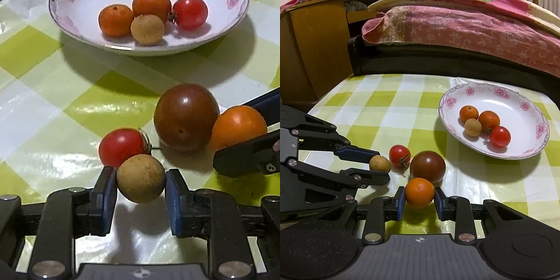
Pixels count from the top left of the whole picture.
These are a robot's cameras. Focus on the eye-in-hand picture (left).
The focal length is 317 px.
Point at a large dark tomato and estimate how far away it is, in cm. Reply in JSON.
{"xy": [186, 117], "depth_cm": 17.9}
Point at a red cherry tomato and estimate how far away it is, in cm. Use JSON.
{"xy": [122, 147], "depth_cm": 17.6}
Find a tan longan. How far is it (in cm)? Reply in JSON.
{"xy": [141, 177], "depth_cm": 14.6}
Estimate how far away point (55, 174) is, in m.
0.19
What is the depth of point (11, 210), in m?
0.09
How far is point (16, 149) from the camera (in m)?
0.20
